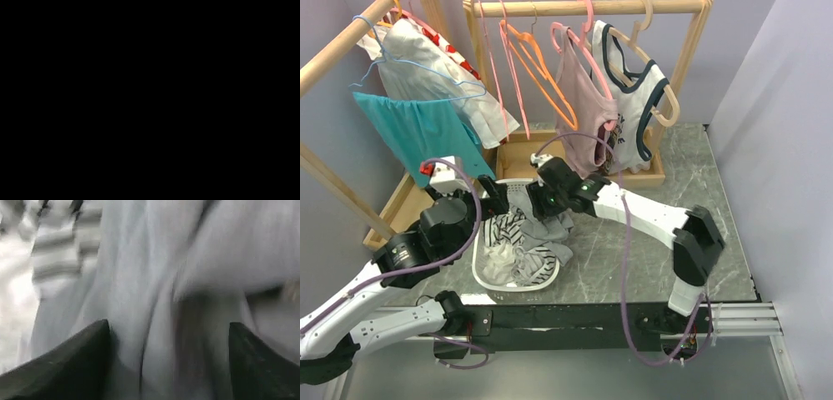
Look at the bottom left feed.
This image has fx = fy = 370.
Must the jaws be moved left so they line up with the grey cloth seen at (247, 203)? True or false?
False
